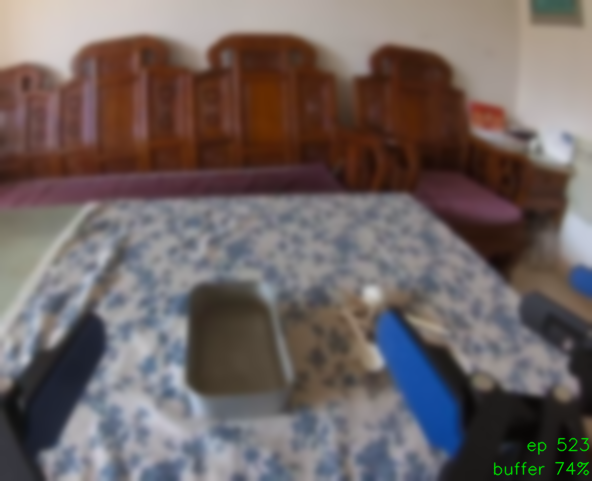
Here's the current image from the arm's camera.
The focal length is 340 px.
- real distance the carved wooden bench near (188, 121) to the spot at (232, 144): 235 mm.
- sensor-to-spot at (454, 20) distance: 1477 mm.
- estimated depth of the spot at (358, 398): 394 mm.
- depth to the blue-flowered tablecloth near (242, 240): 722 mm.
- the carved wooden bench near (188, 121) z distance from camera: 1413 mm.
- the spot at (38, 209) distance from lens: 782 mm.
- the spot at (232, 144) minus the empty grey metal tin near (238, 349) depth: 1031 mm.
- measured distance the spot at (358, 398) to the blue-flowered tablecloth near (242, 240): 436 mm.
